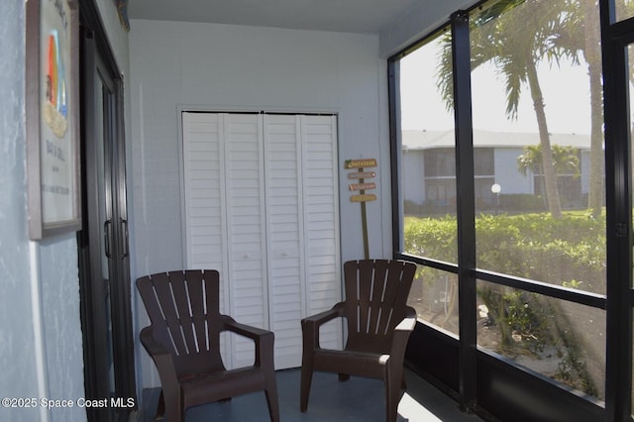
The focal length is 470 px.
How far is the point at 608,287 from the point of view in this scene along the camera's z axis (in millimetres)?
2039

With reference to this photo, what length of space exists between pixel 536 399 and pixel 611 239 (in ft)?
3.37

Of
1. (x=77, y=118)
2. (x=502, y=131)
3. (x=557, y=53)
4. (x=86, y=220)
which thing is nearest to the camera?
(x=77, y=118)

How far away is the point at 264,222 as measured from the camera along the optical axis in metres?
3.77

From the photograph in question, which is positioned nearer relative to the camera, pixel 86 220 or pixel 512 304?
pixel 86 220

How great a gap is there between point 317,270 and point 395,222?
799 millimetres

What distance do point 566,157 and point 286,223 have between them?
7.01 feet

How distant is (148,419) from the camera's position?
3010 mm

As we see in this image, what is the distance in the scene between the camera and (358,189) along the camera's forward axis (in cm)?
395

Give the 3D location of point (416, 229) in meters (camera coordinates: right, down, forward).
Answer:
(0.81, 0.15, 3.82)

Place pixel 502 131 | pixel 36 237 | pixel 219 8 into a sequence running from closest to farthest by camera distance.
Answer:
pixel 36 237, pixel 502 131, pixel 219 8

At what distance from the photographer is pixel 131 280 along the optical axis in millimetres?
3197

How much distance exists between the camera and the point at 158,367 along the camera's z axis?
2.53 meters

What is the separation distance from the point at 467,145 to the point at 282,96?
1.55m

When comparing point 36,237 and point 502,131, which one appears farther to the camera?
point 502,131

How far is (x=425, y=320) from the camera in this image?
369 cm

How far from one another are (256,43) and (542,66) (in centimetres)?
220

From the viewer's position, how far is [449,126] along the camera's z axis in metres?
3.29

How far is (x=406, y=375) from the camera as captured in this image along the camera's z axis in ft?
12.0

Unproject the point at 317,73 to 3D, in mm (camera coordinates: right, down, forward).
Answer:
(4, -1142, 3900)

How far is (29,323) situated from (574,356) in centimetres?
236

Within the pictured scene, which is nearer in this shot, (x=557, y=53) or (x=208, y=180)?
(x=557, y=53)

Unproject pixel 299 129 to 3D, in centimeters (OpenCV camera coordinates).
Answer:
(-14, -67, 385)
